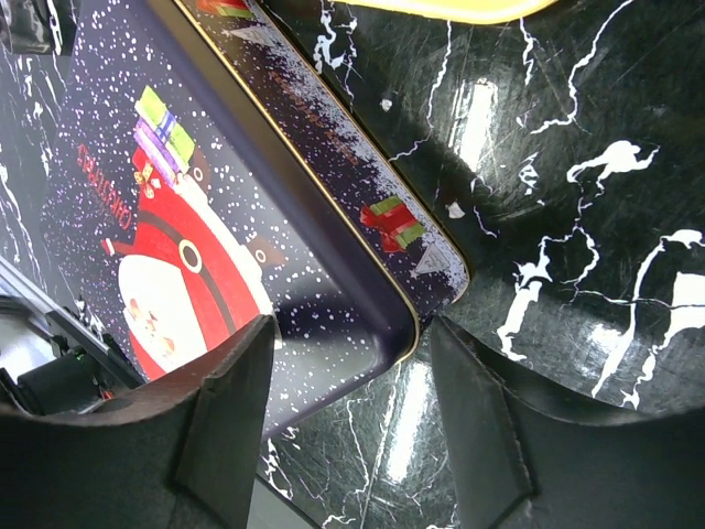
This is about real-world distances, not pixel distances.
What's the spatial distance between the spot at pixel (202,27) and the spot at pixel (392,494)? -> about 24.8 centimeters
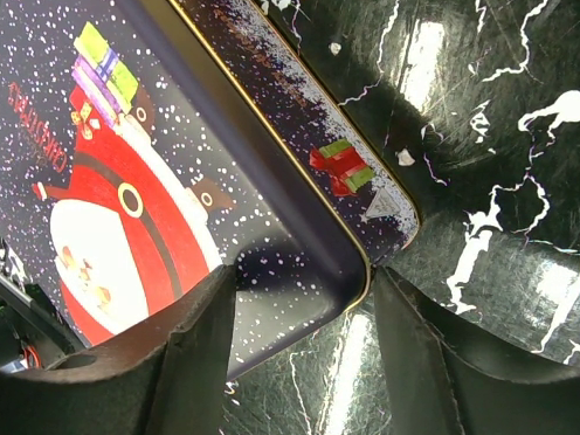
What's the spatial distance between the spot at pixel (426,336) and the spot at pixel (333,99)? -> about 11.4 centimeters
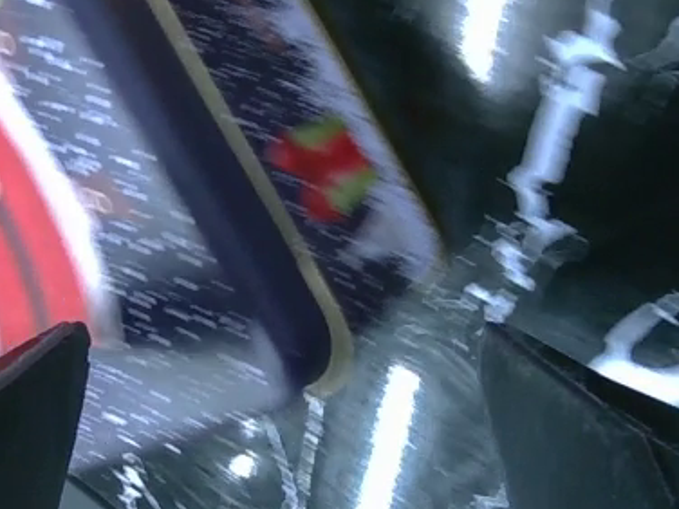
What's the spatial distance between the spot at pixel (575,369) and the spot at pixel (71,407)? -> about 9.3 centimeters
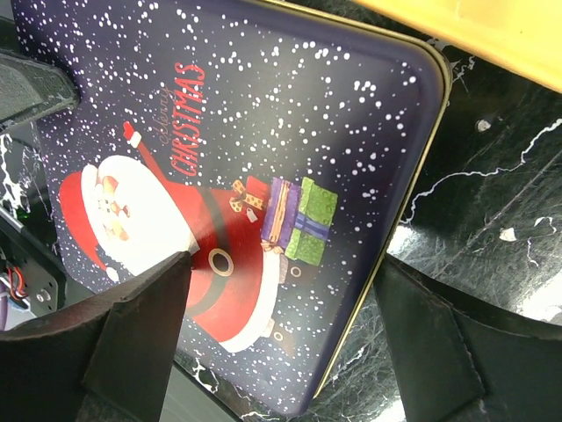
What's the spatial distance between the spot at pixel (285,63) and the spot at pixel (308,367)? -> about 11.6 centimeters
